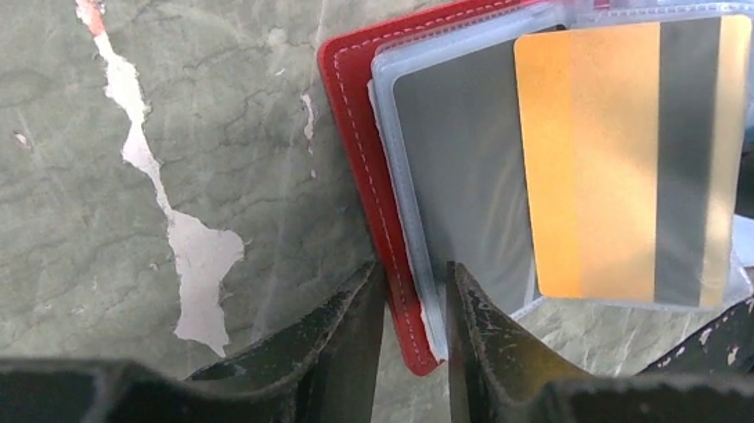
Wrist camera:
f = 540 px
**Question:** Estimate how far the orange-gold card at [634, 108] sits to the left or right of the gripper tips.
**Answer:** right: 4.7 cm

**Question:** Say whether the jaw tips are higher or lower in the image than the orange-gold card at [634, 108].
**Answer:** lower

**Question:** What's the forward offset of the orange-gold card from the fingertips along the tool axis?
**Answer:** 2.1 cm

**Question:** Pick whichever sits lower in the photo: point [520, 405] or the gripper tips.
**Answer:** point [520, 405]

